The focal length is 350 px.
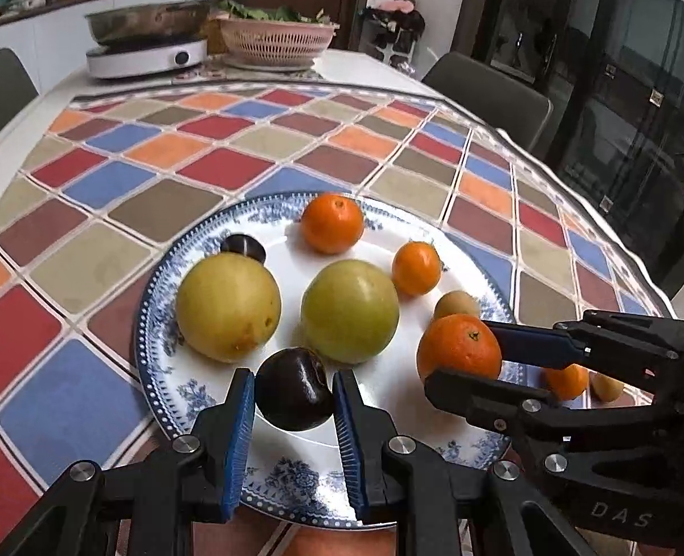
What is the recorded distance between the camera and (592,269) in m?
0.315

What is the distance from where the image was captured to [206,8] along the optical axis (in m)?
0.472

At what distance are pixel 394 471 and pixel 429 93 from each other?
0.803 metres

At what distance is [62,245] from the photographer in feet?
0.608

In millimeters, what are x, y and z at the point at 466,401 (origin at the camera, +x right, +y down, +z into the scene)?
(48, 46, 121)

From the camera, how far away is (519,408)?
0.099 m

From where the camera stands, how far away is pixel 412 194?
0.315 metres

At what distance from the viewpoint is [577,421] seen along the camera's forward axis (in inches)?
3.24

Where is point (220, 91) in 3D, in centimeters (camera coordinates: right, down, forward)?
(-17.2, -28.2, 44.8)

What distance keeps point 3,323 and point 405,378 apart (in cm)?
23.5

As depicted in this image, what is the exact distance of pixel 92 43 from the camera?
1064mm

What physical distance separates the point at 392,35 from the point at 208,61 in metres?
1.527

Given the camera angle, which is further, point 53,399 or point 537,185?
point 537,185

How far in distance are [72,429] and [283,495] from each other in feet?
0.331

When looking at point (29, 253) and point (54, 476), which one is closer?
point (54, 476)

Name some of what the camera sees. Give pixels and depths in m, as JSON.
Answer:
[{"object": "checked tablecloth", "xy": [81, 189], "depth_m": 0.232}, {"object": "dark plum", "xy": [294, 387], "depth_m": 0.104}]

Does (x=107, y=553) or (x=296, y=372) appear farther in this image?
(x=296, y=372)

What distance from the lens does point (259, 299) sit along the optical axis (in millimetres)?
142
